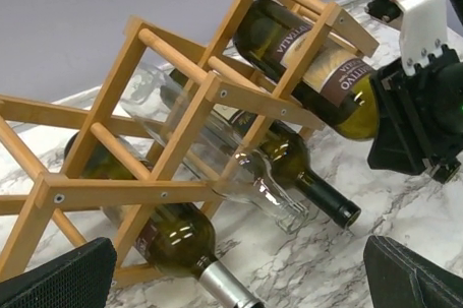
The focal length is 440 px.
1. Imagine looking back at the camera from the far side of the scene. Would the dark green bottle located at (284, 146) be on your right or left compared to the wine bottle located at (174, 245)?
left
2. From the camera's view, which side of the dark green bottle located at (284, 146) should you push, right or left, to slide it toward the wine bottle located at (174, 245)?
right
3. A scanner reads this picture one horizontal line at a time, beginning with the bottom line. Which of the wine bottle located at (174, 245) or the dark green bottle located at (284, 146) does it reach first?
the wine bottle
